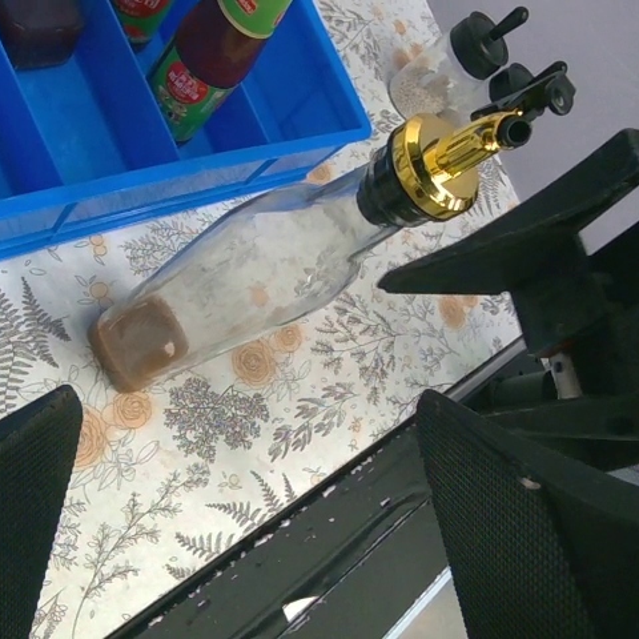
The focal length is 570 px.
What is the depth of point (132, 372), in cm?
34.3
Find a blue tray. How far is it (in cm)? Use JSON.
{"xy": [21, 160], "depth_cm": 35.2}
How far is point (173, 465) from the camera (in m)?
0.38
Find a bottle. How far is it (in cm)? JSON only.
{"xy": [214, 47], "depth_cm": 34.9}
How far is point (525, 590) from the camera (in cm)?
9.1
